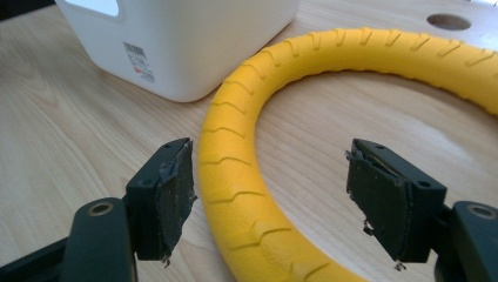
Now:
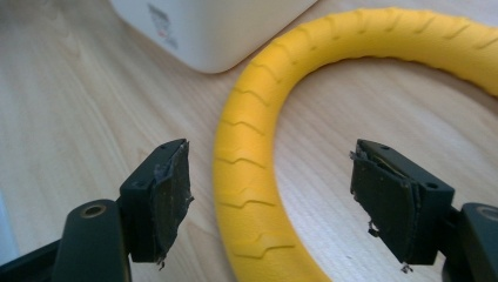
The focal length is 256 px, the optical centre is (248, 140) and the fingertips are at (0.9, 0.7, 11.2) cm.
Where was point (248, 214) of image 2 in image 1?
[239, 205]
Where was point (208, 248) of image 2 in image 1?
[203, 262]
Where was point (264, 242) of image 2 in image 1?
[259, 228]
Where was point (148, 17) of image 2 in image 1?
[125, 56]
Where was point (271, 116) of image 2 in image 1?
[250, 122]
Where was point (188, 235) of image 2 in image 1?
[181, 254]
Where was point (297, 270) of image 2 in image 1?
[297, 250]
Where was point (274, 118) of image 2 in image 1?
[252, 123]
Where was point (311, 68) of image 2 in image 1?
[279, 84]
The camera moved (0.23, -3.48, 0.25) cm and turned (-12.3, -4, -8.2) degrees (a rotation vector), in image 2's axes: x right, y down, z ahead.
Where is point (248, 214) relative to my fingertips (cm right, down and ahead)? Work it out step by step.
Match in image 1: (239, 205)
Lens distortion: small
Without the rotation = (239, 205) rotated by (12.3, 4, 8.2) degrees = (252, 148)
Disparity in y = 148 − 214 = -66 px
Pixels from centre = 148 − 140 = 8 px
Depth = (focal length × move down − pixels from centre × move ahead) / disparity = (256 × (-3.48) − 8 × 0.25) / (-66) = (-890.88 − 2) / (-66) = -892.88 / (-66) = 13.5 cm
Right of the camera = (x − centre x) × depth / focal length = (248 − 248) × 13.5 / 256 = 0.0 cm
Down from the camera = (y − centre y) × depth / focal length = (214 − 140) × 13.5 / 256 = 3.9 cm
From the fingertips = (right, down, depth) − fingertips = (0.0, 3.9, 13.5) − (0.9, 0.7, 11.2) = (-0.9, 3.2, 2.3) cm
Between the fingers? no
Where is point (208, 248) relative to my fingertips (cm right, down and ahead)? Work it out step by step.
Match in image 1: (203, 262)
Lens distortion: small
Without the rotation = (203, 262) rotated by (12.3, 4, 8.2) degrees = (212, 194)
Disparity in y = 194 − 248 = -54 px
Pixels from centre = 194 − 140 = 54 px
Depth = (focal length × move down − pixels from centre × move ahead) / disparity = (256 × (-3.48) − 54 × 0.25) / (-54) = (-890.88 − 13.5) / (-54) = -904.38 / (-54) = 16.7 cm
Right of the camera = (x − centre x) × depth / focal length = (208 − 248) × 16.7 / 256 = -2.6 cm
Down from the camera = (y − centre y) × depth / focal length = (248 − 140) × 16.7 / 256 = 7.0 cm
From the fingertips = (right, down, depth) − fingertips = (-2.6, 7.0, 16.7) − (0.9, 0.7, 11.2) = (-3.5, 6.3, 5.5) cm
Between the fingers? no
